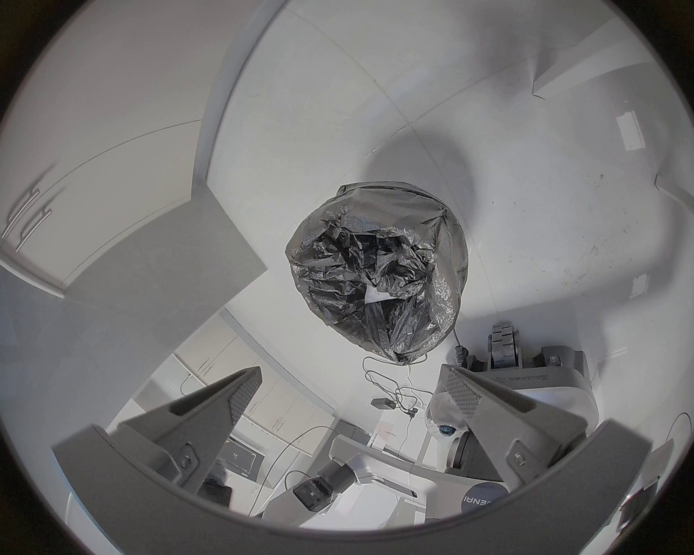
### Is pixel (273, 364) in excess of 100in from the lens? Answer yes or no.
No

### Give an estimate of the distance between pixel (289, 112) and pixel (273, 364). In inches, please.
93.8in

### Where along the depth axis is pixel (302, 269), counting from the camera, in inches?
10.6in

